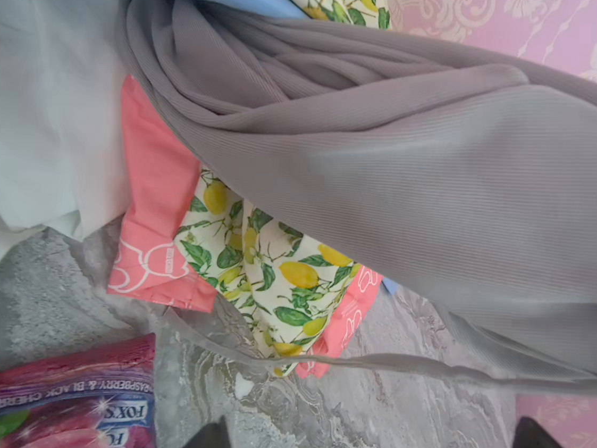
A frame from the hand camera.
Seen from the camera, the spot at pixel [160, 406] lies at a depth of 29.4 cm.
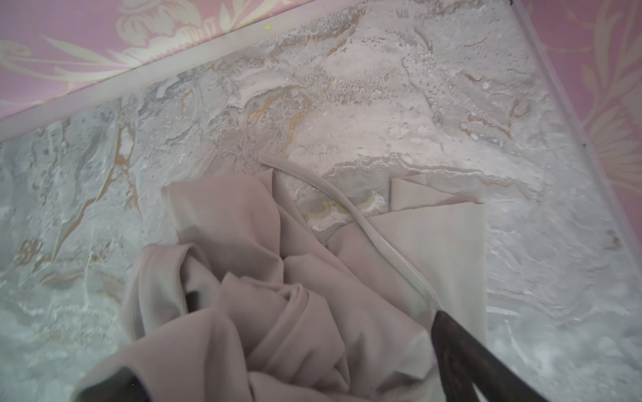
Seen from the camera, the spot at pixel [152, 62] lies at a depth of 19.9 cm.
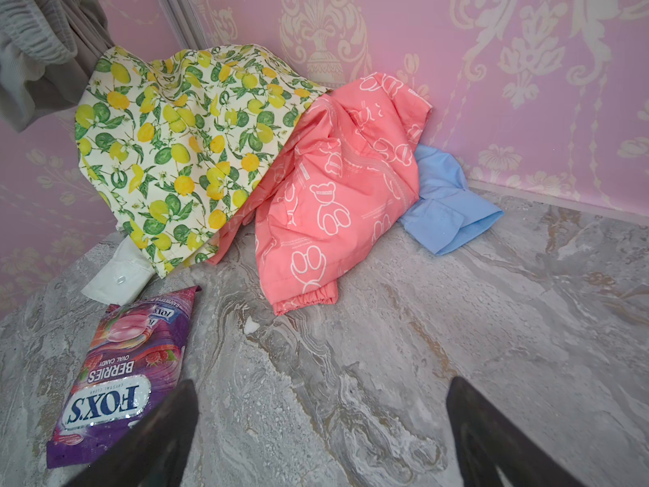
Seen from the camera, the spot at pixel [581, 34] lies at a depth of 26.0 cm.
